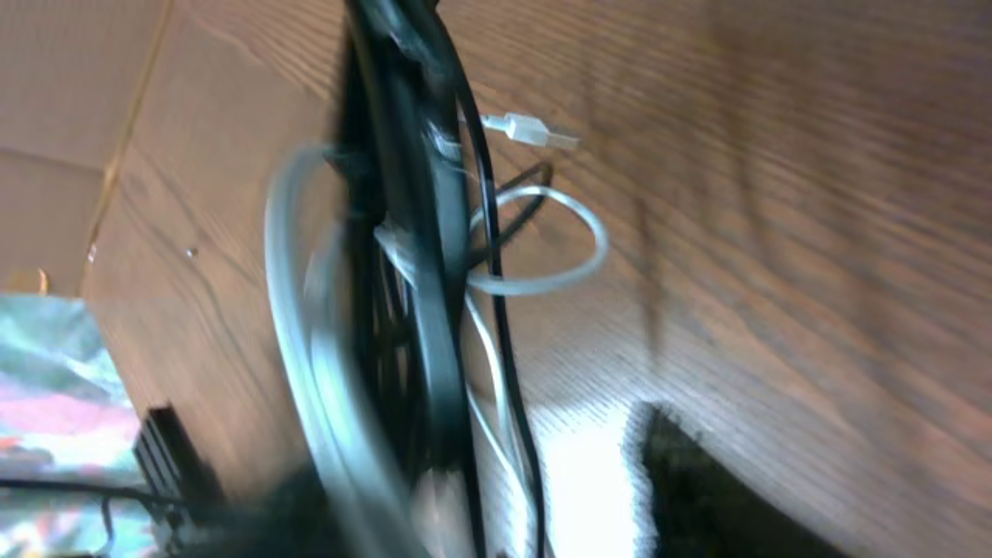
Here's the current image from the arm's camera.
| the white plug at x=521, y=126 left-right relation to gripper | Right. |
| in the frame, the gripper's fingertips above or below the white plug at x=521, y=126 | Below. |
